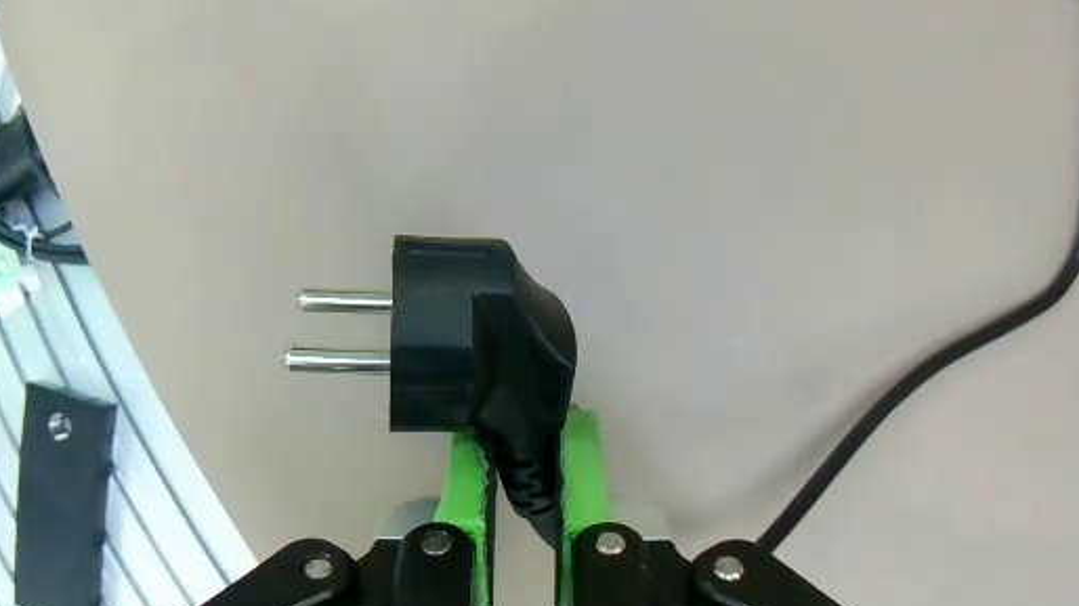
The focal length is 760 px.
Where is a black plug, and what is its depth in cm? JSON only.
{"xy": [479, 357], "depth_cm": 12.0}
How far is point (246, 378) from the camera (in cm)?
24.9
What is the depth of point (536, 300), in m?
0.126
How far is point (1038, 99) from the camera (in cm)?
23.9
